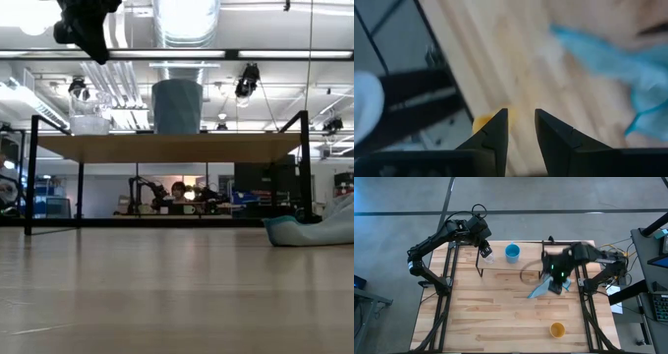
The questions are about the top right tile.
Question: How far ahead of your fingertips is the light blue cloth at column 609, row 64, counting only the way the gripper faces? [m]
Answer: 0.205 m ahead.

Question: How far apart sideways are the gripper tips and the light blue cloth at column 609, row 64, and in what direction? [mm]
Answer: Should be 179 mm right.

